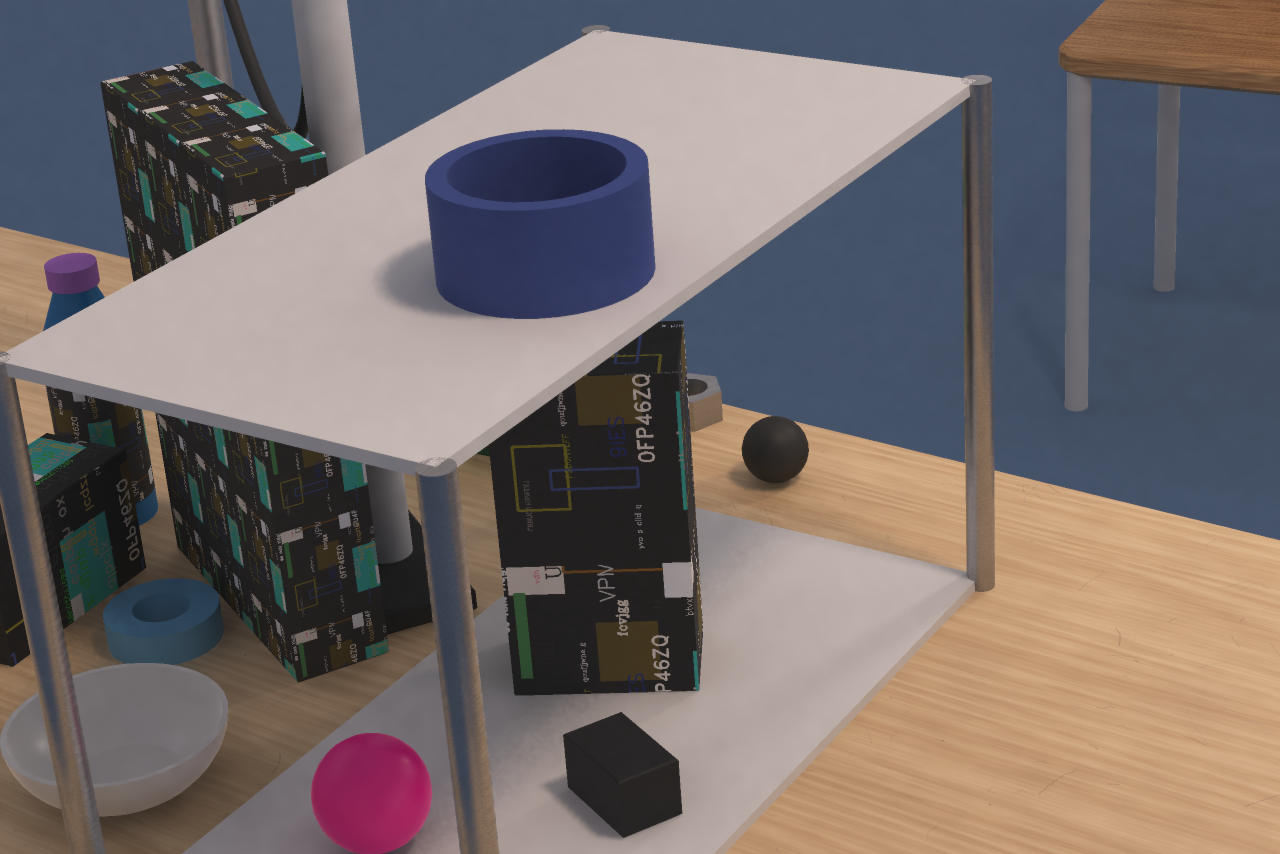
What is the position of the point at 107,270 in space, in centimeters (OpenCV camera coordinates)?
(-39.2, -11.5, 191.9)

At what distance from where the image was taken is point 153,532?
1547 millimetres

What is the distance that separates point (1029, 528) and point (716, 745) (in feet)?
0.92

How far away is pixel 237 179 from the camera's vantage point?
1260mm

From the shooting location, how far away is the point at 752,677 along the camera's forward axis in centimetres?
134.8

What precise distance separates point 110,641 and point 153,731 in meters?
0.10

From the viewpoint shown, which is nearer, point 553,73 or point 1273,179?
point 553,73

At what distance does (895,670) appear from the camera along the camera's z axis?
1.35 metres

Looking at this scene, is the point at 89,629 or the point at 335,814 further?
the point at 89,629

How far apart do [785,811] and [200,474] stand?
398 mm

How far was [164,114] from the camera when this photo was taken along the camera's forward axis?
1.34 meters

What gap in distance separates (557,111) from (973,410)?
273 millimetres

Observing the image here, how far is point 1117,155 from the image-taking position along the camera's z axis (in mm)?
3947

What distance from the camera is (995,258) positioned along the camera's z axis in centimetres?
362.6

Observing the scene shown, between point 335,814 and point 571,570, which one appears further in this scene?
point 571,570

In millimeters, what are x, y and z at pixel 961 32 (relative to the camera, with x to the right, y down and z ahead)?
(557, -684, 4518)

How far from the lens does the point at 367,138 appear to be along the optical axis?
4.24m
